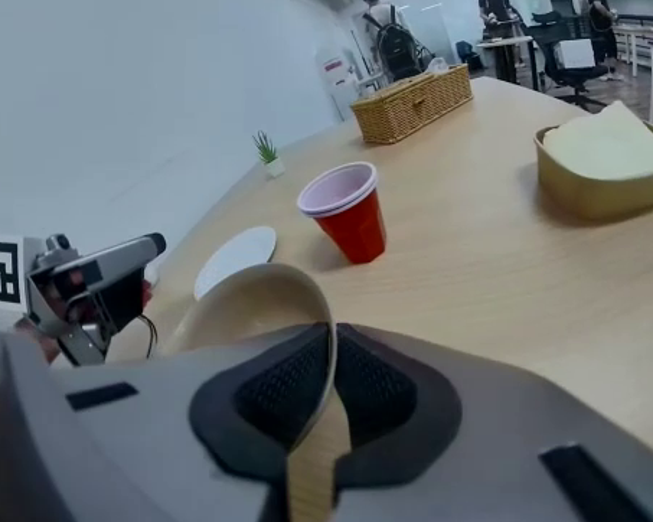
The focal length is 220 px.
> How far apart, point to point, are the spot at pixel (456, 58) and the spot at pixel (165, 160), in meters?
5.809 m
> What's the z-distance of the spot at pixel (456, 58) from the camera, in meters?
3.012 m
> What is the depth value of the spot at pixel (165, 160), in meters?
0.586 m
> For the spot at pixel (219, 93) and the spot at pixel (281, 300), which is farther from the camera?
the spot at pixel (219, 93)
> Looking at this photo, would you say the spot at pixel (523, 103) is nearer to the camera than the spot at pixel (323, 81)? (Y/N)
Y
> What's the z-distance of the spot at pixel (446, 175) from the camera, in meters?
0.248 m
